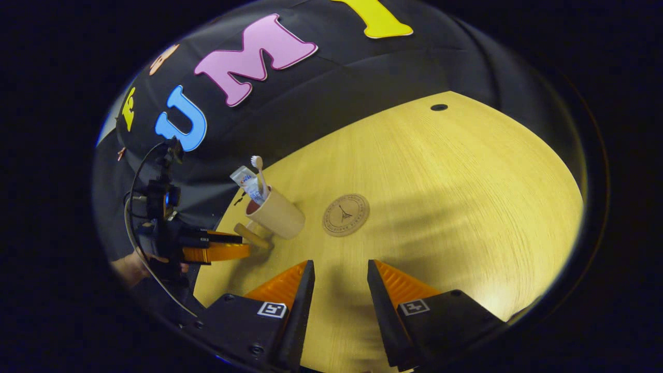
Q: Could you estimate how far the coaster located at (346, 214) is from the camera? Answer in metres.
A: 0.288 m
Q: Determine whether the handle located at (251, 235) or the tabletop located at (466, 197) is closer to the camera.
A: the tabletop
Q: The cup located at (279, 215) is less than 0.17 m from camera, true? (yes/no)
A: no
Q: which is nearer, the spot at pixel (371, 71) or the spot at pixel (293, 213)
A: the spot at pixel (293, 213)
